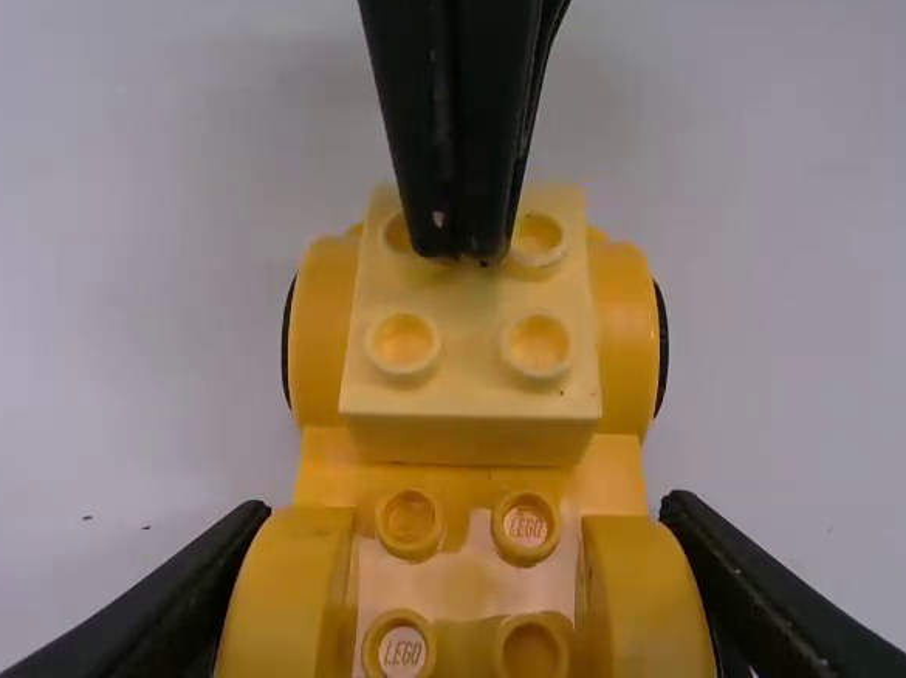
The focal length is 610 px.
What planar nudge makes the fingers point straight at the pale yellow block at (473, 415)?

0.00 meters right, then 0.03 meters up.

